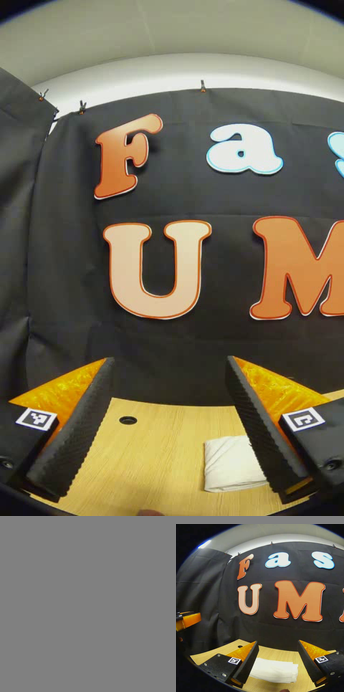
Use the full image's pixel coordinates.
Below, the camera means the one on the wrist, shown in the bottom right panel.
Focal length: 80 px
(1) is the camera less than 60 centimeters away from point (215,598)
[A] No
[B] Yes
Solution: A
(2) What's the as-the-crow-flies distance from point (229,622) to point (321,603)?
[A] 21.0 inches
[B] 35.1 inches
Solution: B
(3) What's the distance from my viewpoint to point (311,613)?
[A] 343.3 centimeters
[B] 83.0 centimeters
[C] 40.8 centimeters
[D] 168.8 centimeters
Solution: C
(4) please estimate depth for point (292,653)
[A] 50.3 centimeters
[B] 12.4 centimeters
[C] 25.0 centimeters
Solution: A
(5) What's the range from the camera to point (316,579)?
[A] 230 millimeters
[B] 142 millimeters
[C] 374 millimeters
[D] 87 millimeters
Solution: C
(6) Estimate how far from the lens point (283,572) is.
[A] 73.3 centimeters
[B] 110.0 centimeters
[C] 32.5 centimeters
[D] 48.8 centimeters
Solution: D
